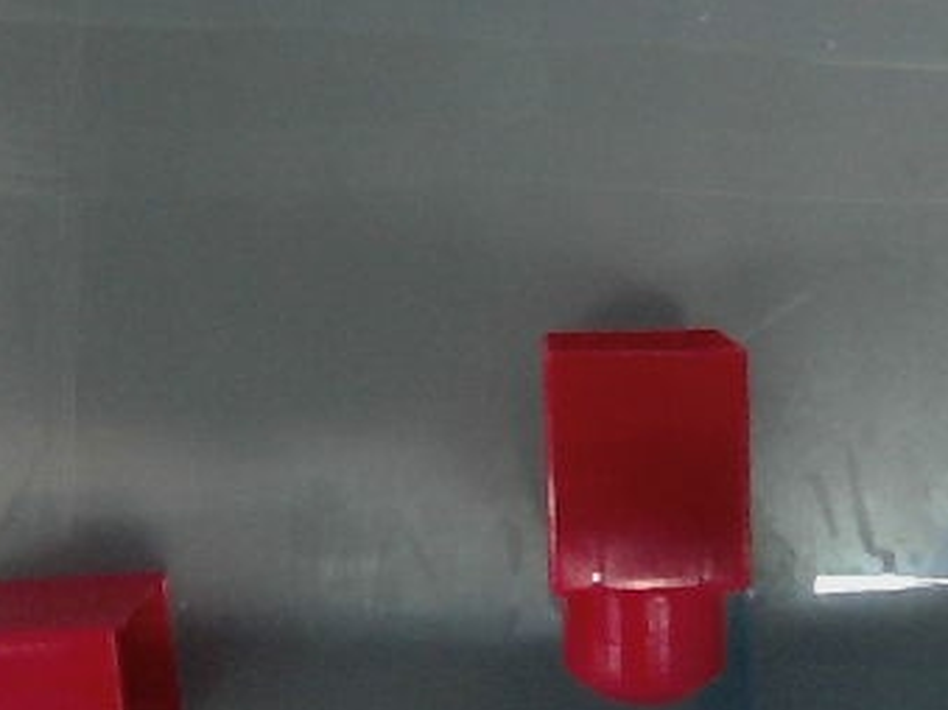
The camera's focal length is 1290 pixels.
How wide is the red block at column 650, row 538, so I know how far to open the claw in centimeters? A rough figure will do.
3cm.

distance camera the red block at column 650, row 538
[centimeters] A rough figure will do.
19cm.

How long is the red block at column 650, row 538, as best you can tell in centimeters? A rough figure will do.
6cm.

